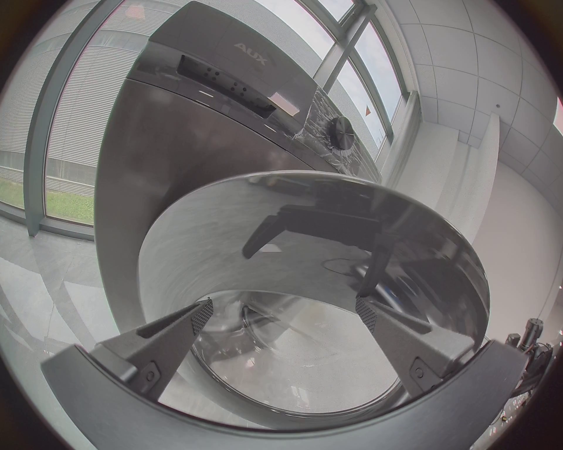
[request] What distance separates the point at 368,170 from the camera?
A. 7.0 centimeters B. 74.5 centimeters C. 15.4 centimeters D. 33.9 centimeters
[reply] D
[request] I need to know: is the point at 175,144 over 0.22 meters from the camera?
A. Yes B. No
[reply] B
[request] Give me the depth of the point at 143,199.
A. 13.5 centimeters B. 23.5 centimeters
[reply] A
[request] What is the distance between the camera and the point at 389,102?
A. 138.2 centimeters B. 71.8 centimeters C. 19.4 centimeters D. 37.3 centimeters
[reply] A
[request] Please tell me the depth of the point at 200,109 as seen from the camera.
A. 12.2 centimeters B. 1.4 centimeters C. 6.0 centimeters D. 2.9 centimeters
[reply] A
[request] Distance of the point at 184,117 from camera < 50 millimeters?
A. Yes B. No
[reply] B
